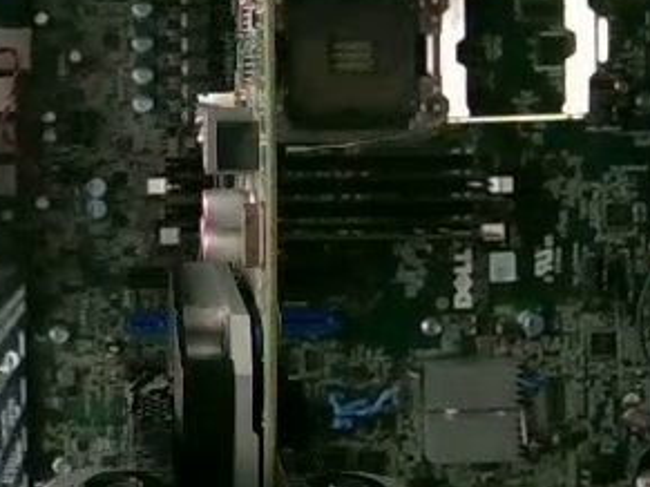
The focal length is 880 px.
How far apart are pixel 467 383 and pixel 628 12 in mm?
182

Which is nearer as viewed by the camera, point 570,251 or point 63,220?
point 63,220

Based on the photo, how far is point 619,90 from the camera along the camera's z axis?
407 mm

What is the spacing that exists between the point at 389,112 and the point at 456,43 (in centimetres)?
4.1

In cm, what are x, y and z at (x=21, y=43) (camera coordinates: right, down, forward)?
(-12.2, -8.0, 33.6)

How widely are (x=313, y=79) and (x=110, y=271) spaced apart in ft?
0.404

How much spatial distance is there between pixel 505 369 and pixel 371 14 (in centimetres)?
16.8

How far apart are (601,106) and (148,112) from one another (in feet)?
0.663

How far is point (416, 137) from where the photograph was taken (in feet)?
1.308

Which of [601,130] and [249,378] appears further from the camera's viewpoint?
[601,130]

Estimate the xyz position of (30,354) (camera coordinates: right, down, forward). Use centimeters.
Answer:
(-13.0, 4.9, 37.9)

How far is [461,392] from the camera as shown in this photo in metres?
0.411

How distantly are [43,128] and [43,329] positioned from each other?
0.291 feet

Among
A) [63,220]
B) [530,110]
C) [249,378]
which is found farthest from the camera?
[530,110]

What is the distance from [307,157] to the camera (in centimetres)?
39.0

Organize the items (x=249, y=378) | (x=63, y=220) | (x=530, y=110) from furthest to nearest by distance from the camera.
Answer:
(x=530, y=110)
(x=63, y=220)
(x=249, y=378)

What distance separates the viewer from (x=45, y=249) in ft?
1.229

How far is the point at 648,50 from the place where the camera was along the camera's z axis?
16.42 inches

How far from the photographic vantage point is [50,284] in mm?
377

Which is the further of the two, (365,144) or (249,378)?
(365,144)

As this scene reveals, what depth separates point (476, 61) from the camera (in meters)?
0.403

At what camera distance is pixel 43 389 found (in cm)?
38.2

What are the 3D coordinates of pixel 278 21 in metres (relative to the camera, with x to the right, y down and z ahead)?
(-0.020, -0.098, 0.382)
